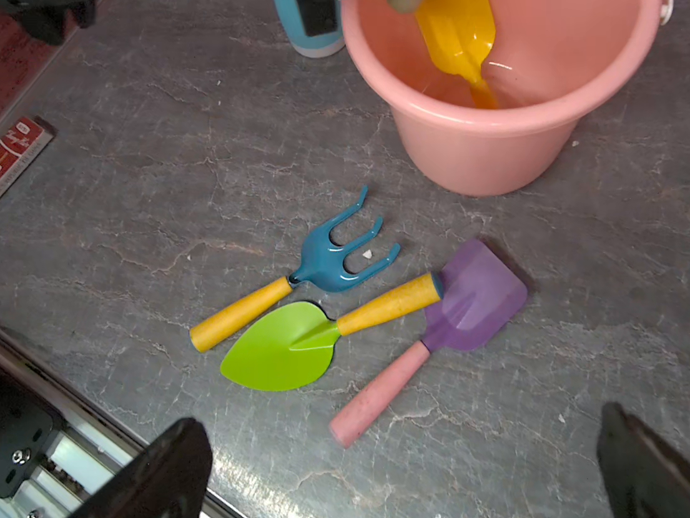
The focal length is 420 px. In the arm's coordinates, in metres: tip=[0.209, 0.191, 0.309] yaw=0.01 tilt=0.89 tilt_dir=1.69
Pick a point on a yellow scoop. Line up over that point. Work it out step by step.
Yellow scoop: at (454, 16)
Where the gripper would land: (450, 416)
Error right in the picture: about 0.022 m
Error up in the picture: about 0.319 m
Picture right, in the arm's axes = (cos(yaw), sin(yaw)) = (cos(0.01), sin(0.01)) = (1.000, 0.010)
Picture up, in the arm's axes = (-sin(yaw), cos(yaw)) = (-0.010, 1.000)
Move = error right * picture right + error up * picture up = 0.022 * (1.000, 0.010) + 0.319 * (-0.010, 1.000) = (0.019, 0.319) m
New position = tip + move = (0.209, 0.191) + (0.019, 0.319) = (0.228, 0.510) m
Distance to move = sqrt(0.019^2 + 0.319^2) = 0.320 m
Lined up already (within 0.02 m)? 0.320 >= 0.02, so no
